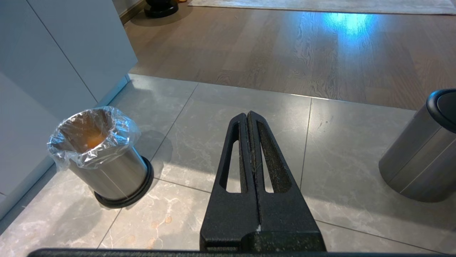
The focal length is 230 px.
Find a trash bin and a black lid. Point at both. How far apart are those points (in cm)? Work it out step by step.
Trash bin: pixel (94, 137), depth ~ 76.9 cm
Black lid: pixel (440, 102), depth ~ 62.0 cm
Offset in the image plane ~ 104.0 cm
Depth offset = 76.9 - 62.0 = 14.9 cm
Total distance = sqrt(offset in the image plane**2 + depth offset**2) = sqrt(104.0**2 + 14.9**2) = 105.1 cm
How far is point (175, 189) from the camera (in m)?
0.837
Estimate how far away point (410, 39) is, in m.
1.341
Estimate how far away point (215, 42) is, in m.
1.496
